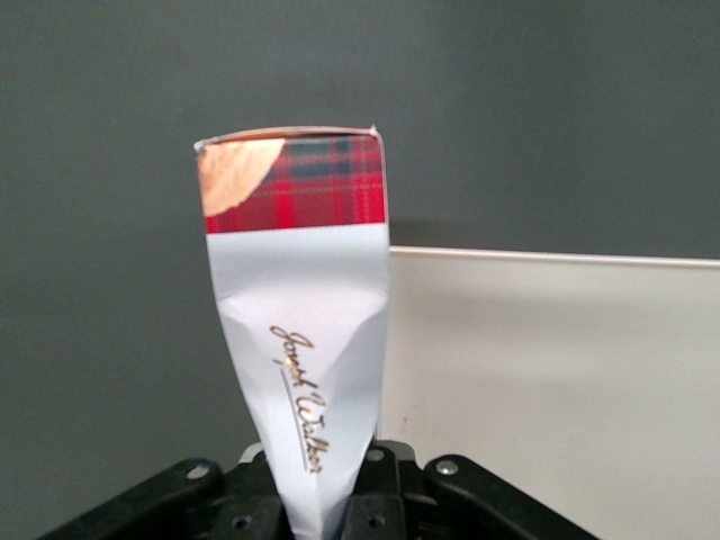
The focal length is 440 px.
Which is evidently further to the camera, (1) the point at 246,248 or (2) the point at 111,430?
(2) the point at 111,430

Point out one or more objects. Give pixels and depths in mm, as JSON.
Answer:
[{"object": "box", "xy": [298, 326], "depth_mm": 96}, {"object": "tray", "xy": [563, 381], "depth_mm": 316}]

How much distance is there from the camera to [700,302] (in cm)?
29.5

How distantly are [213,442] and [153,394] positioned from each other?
2.42 inches

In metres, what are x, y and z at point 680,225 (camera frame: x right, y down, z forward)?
(0.207, -0.033, 0.284)

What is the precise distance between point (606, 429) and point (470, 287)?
0.494ft

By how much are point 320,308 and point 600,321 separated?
272 mm

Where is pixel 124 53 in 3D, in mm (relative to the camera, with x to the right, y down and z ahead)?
(-158, -147, 287)

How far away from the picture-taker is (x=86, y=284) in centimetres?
32.8

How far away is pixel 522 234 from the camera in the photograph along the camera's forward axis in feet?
0.96

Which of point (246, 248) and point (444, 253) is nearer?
point (246, 248)

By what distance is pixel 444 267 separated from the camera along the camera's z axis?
0.30 metres

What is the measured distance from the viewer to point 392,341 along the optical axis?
31.9 cm

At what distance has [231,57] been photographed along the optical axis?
11.10 inches

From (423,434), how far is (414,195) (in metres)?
0.18

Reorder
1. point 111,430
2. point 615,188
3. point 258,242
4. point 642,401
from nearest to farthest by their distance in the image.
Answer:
point 258,242, point 615,188, point 642,401, point 111,430

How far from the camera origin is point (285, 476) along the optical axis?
0.321 feet

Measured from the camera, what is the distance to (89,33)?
286 mm
